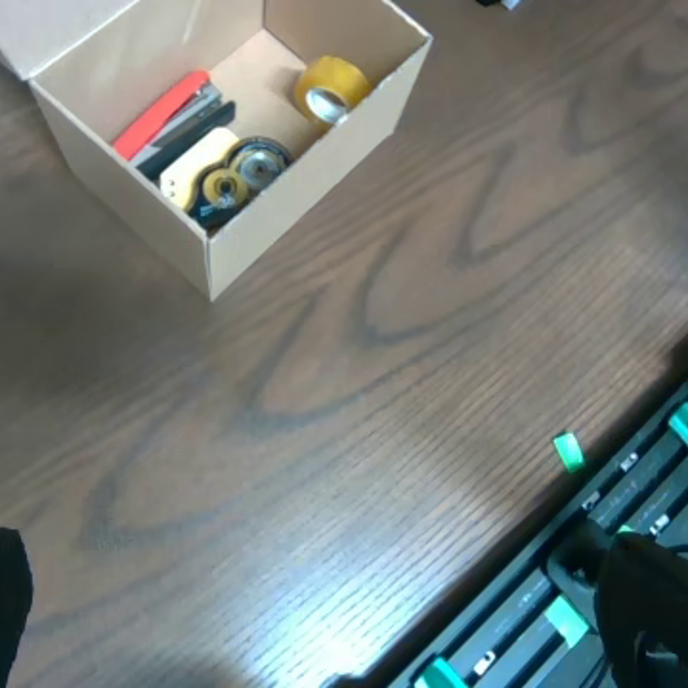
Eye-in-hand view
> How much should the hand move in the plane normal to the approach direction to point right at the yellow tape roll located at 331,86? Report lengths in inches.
right 0.6; up 1.8
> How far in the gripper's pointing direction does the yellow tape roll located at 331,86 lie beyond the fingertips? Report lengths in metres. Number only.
0.374
